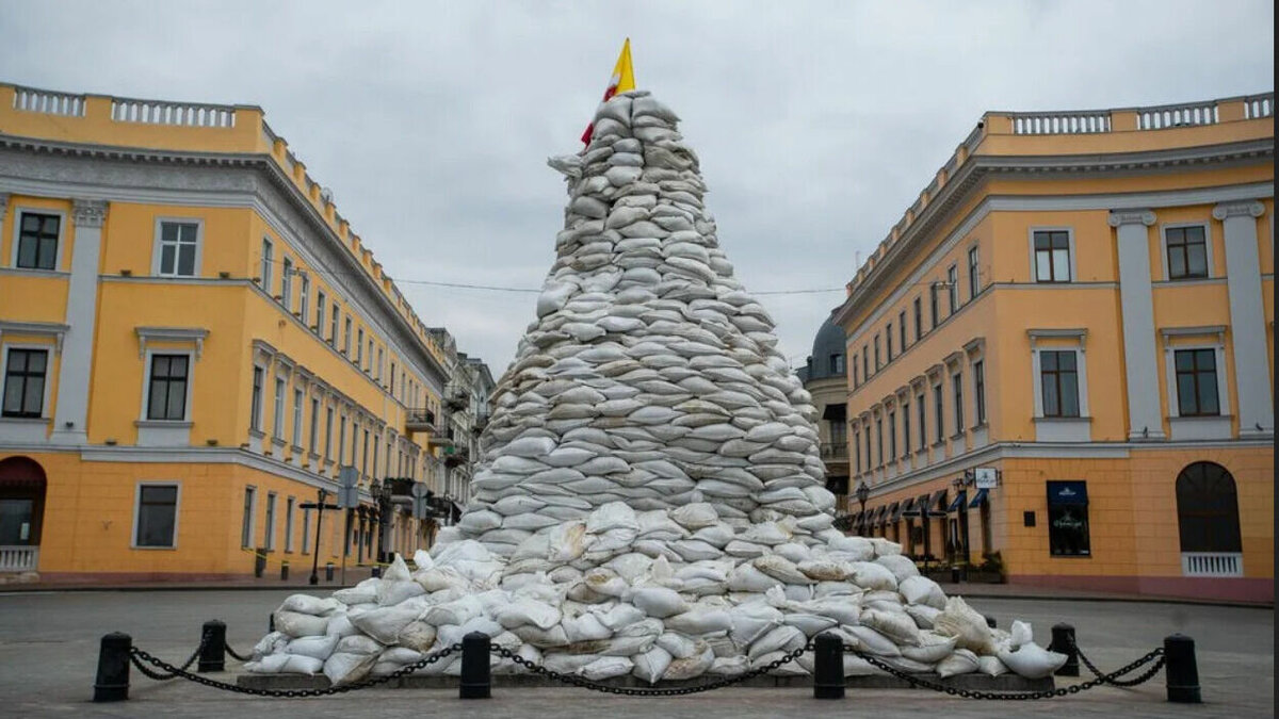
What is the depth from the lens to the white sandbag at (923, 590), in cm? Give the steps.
Edges: (899, 590), (946, 597)
Real span across the line of sight: about 32.9 cm
Apparent span = sqrt((946 - 899)^2 + (597 - 590)^2) = 48 px
Focal length: about 1170 px
Depth = focal length * real span / apparent span = 1170 * 32.9 / 48 = 801.9 cm
